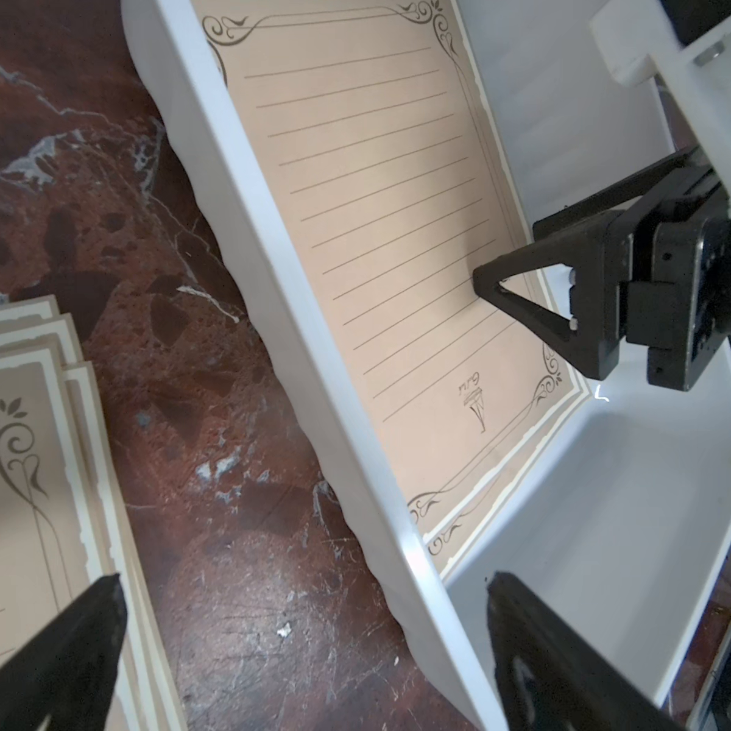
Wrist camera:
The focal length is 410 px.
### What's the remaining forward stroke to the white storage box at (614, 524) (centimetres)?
Estimated 11.0 cm.

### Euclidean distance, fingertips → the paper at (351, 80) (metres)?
About 0.213 m straight-line.

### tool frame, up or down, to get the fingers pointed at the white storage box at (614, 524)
Shift down.

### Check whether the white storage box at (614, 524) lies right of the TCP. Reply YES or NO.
YES

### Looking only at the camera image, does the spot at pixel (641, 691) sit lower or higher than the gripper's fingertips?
In the camera image, the spot at pixel (641, 691) appears lower than the gripper's fingertips.

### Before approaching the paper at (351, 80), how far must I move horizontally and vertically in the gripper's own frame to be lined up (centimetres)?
Go 2.3 cm to the right and 11.4 cm up.

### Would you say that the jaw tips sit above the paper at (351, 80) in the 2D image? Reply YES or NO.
NO.

